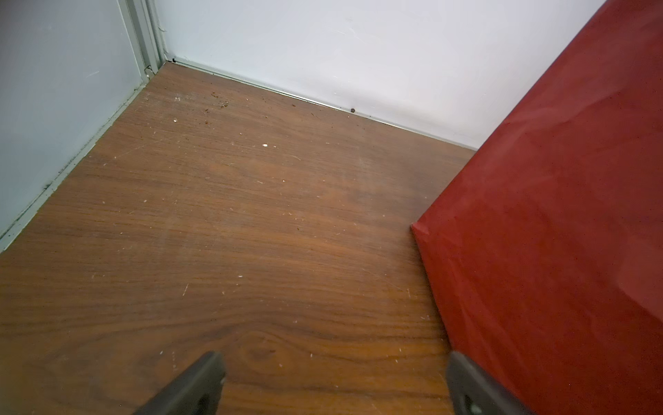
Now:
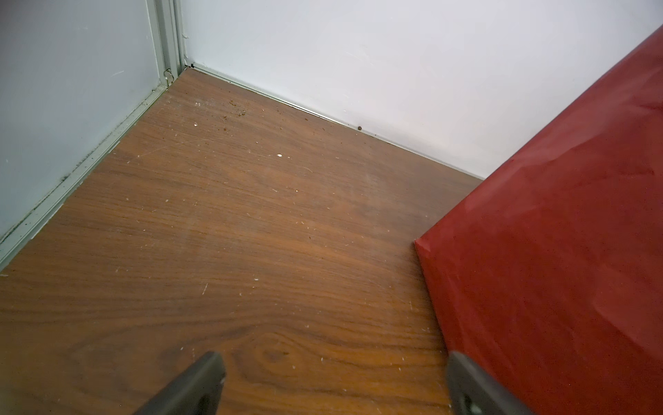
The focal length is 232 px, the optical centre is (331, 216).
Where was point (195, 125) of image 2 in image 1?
[174, 120]
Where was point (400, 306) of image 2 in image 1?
[397, 294]
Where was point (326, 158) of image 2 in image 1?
[316, 145]
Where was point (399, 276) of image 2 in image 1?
[395, 263]
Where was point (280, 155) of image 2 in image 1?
[265, 144]
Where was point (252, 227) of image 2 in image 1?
[235, 222]
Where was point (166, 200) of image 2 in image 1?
[144, 201]
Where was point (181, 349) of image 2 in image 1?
[161, 353]
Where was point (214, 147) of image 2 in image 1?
[195, 142]
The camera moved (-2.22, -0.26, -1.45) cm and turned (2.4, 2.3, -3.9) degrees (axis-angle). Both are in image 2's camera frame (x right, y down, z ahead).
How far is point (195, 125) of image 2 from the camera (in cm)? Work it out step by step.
In image 1: (174, 120)
Lens distortion: small
With the camera's turn undone = (174, 120) rotated by (-2.4, -2.3, 3.9) degrees = (170, 118)
Shift in x = 170 - 195 = -25 px
Pixels from centre = 170 - 331 = -161 px
Depth = (focal length × move right - pixels from centre × move ahead) / shift = (232 × (-2.22) - (-161) × (-1.45)) / (-25) = (-515.04 - 233.45) / (-25) = -748.49 / (-25) = 29.9 cm
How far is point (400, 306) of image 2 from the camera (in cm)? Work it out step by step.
In image 1: (397, 294)
Lens distortion: small
With the camera's turn undone = (397, 294) rotated by (-2.4, -2.3, 3.9) degrees = (382, 308)
Shift in x = 382 - 400 = -18 px
Pixels from centre = 382 - 331 = 51 px
Depth = (focal length × move right - pixels from centre × move ahead) / shift = (232 × (-2.22) - 51 × (-1.45)) / (-18) = (-515.04 - (-73.95)) / (-18) = -441.09 / (-18) = 24.5 cm
